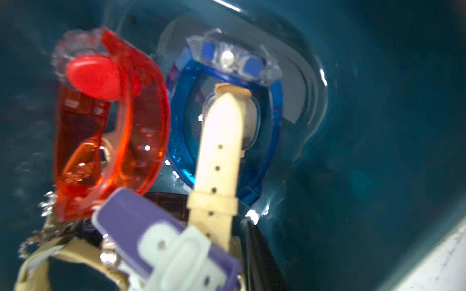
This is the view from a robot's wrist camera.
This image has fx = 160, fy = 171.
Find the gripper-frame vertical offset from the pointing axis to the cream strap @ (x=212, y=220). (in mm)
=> Up 44 mm
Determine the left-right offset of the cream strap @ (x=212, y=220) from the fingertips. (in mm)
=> Left 6 mm
